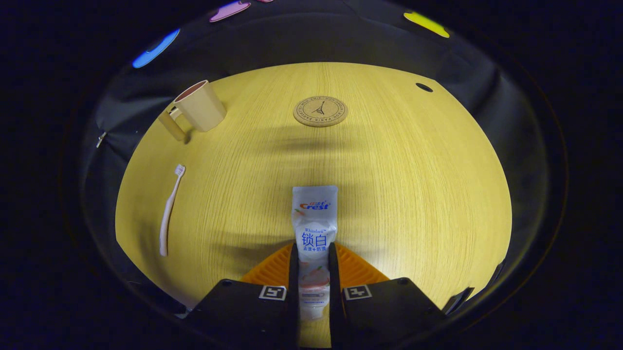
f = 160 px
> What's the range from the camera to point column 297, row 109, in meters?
0.251 m
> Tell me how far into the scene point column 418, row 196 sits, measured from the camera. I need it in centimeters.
16.7 cm
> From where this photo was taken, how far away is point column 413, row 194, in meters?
0.169 m
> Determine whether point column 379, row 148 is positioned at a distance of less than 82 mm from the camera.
no
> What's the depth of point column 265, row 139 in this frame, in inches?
8.8 in
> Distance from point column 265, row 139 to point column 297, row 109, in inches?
3.6 in
